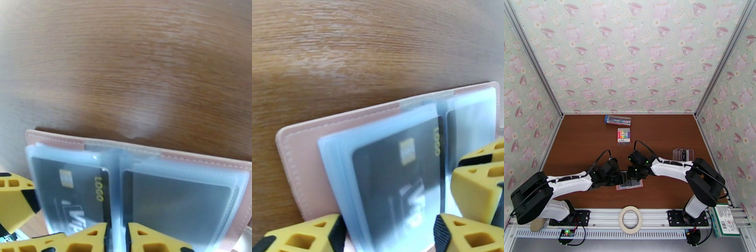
From the tips of the fingers, how far forward along the approach axis is the stiff dark card @ <401, 185>? (in centimetres) -> 1.6 centimeters along the approach axis.
How much should the hand move in the plane at right angles to the fingers to point right at the stiff dark card @ <401, 185>? (in centimetres) -> About 0.3 centimeters right and 0.9 centimeters up.
